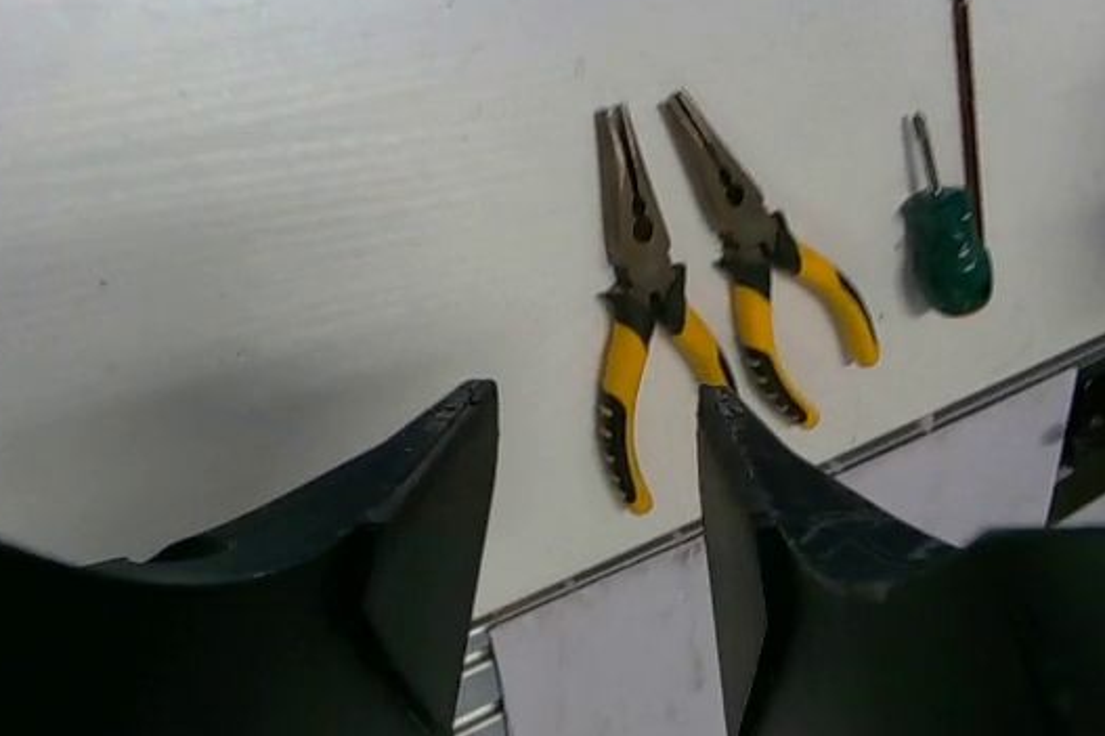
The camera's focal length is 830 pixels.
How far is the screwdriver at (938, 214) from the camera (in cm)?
35.9
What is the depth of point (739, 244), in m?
0.326
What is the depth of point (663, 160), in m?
0.309
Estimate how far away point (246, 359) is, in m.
0.253
